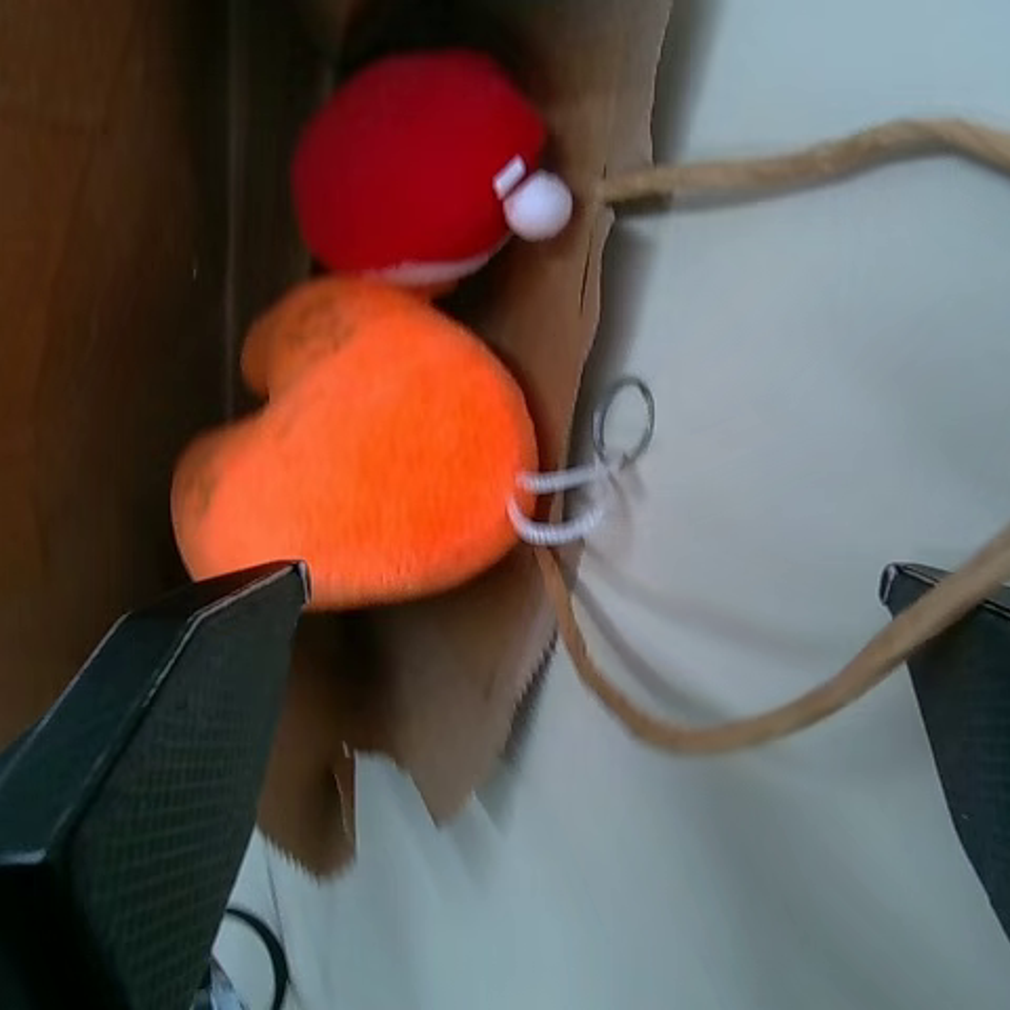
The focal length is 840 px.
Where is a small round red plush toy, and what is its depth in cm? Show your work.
Location: (432, 209)
Edges: (370, 65), (467, 273)
Apparent span = √((467 - 370)² + (273 - 65)²) = 230 px
Real span ≈ 4.3 cm
Depth = focal length × real span / apparent span = 840 × 4.3 / 230 = 15.7 cm
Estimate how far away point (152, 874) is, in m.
0.06
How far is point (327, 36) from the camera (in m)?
0.18
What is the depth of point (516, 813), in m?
0.20
